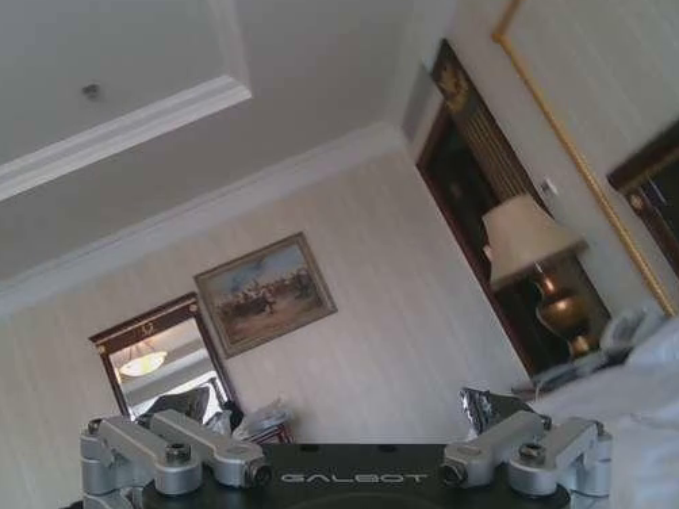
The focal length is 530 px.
Is the point at column 602, row 301 or is the point at column 168, row 107 the farther one from the camera?
Answer: point at column 168, row 107
Now find how far the point at column 168, row 107 is from the point at column 602, row 301. [meters] Number only.
Answer: 2.34
Which of the two, the point at column 230, row 62 or the point at column 3, row 299, is further from the camera?
Answer: point at column 3, row 299
Compute the depth of the point at column 460, row 130 in camera coordinates. [meters] Number only.
Answer: 3.02
Find the distance between the point at column 655, row 122 and the camera. [meters] Number only.
Answer: 1.77
